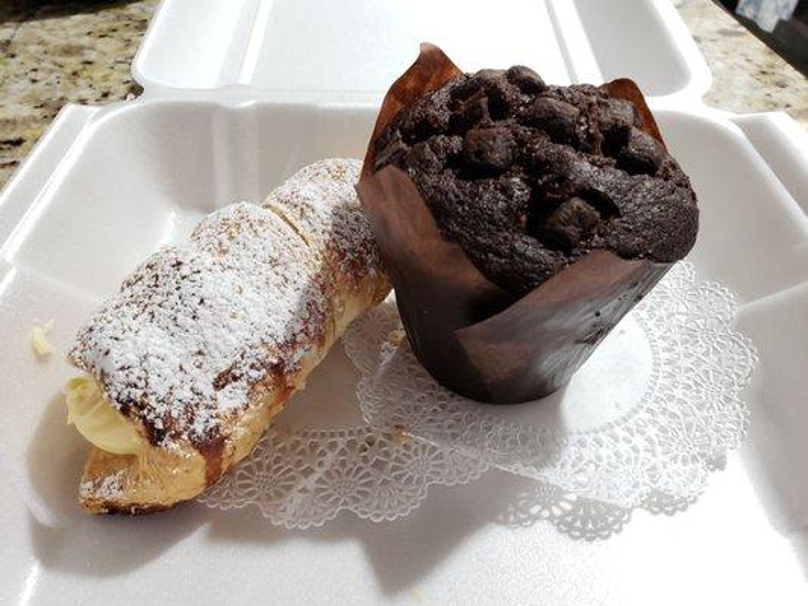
Any idea how wide the pleated paper liner at [469, 302] is (centimetres)?
8.2
